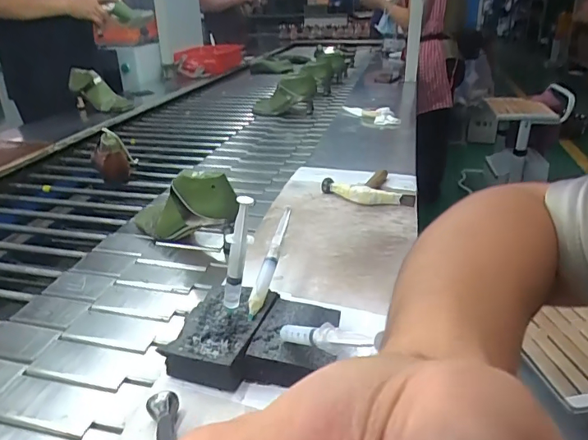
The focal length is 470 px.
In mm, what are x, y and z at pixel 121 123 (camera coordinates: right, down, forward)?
(-585, -326, 1583)

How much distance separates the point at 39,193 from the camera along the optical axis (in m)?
1.08

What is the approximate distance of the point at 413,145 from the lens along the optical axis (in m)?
1.10

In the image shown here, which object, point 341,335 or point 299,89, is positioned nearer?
point 341,335

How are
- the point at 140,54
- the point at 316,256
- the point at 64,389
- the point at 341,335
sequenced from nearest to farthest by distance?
the point at 341,335 → the point at 64,389 → the point at 316,256 → the point at 140,54

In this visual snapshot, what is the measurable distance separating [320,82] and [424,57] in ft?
1.76

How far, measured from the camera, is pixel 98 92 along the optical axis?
165.4cm

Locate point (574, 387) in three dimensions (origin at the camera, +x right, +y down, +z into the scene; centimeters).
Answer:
(48.4, 29.0, 80.7)

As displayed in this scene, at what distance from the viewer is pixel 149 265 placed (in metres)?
0.78

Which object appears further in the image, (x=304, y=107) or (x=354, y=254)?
(x=304, y=107)

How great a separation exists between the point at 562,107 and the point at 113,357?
97.92 inches

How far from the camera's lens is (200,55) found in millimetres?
2633

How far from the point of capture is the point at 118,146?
1.14 metres

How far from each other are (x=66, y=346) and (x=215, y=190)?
31.2 cm

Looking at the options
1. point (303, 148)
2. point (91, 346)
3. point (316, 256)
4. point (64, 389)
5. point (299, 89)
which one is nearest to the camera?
point (64, 389)

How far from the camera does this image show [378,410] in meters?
0.09

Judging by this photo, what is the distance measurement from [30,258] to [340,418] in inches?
34.72

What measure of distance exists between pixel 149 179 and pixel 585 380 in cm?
97.7

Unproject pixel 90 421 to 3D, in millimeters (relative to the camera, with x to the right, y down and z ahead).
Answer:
(-215, 213, 495)

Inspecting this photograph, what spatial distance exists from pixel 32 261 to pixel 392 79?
1.89m

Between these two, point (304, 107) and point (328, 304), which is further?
point (304, 107)

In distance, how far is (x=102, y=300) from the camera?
686mm

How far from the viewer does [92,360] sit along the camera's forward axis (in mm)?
578
